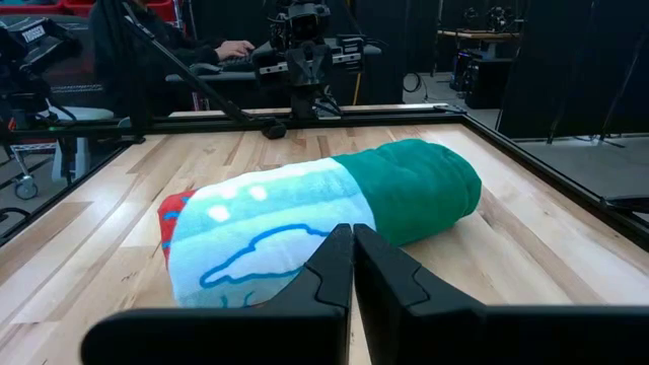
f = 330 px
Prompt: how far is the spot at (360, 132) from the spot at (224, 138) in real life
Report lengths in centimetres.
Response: 27.7

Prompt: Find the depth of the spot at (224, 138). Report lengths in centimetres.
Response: 64.3

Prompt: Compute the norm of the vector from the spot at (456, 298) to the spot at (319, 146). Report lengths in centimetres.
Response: 56.9

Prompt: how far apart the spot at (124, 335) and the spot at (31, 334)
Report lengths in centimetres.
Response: 33.3

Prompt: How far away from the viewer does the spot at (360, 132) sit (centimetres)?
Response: 69.9

